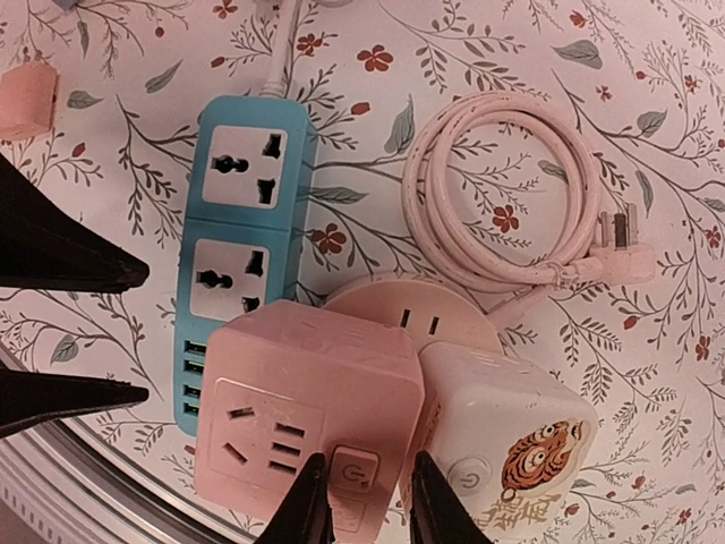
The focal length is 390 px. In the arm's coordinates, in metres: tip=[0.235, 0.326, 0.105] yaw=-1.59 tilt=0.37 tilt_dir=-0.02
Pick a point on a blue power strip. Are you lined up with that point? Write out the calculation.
Blue power strip: pixel (238, 227)
Where the gripper would land: (368, 468)
Gap right in the image ≈ -0.052 m
Gap up in the image ≈ 0.067 m
Image right, in the arm's axes = (cos(yaw), sin(yaw)) = (cos(-1.59), sin(-1.59)) = (-0.019, -1.000)
Image up, in the arm's axes = (-sin(yaw), cos(yaw)) = (1.000, -0.019)
Move = gap right × image right + gap up × image up = -0.052 × (-0.019, -1.000) + 0.067 × (1.000, -0.019) = (0.068, 0.051) m
Target = tip + move = (0.235, 0.326) + (0.068, 0.051) = (0.303, 0.377) m
Distance to move = √(0.068² + 0.051²) = 0.085 m
Lined up (within 0.02 m)? 0.085 ≥ 0.02, so no
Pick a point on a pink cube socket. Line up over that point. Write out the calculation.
Pink cube socket: pixel (306, 414)
Where the gripper would land: (368, 468)
Gap right in the image ≈ -0.015 m
Gap up in the image ≈ 0.015 m
Image right, in the arm's axes = (cos(yaw), sin(yaw)) = (cos(-1.59), sin(-1.59)) = (-0.019, -1.000)
Image up, in the arm's axes = (-sin(yaw), cos(yaw)) = (1.000, -0.019)
Move = gap right × image right + gap up × image up = -0.015 × (-0.019, -1.000) + 0.015 × (1.000, -0.019) = (0.015, 0.015) m
Target = tip + move = (0.235, 0.326) + (0.015, 0.015) = (0.250, 0.341) m
Distance to move = √(0.015² + 0.015²) = 0.021 m
Lined up to begin with (within 0.02 m)? 0.021 ≥ 0.02, so no
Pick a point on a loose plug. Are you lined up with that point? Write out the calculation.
Loose plug: pixel (617, 255)
Where the gripper would land: (368, 468)
Gap right in the image ≈ 0.119 m
Gap up in the image ≈ 0.052 m
Image right, in the arm's axes = (cos(yaw), sin(yaw)) = (cos(-1.59), sin(-1.59)) = (-0.019, -1.000)
Image up, in the arm's axes = (-sin(yaw), cos(yaw)) = (1.000, -0.019)
Move = gap right × image right + gap up × image up = 0.119 × (-0.019, -1.000) + 0.052 × (1.000, -0.019) = (0.050, -0.120) m
Target = tip + move = (0.235, 0.326) + (0.050, -0.120) = (0.285, 0.206) m
Distance to move = √(0.050² + (-0.120)²) = 0.130 m
Lined up (within 0.02 m)? 0.130 ≥ 0.02, so no
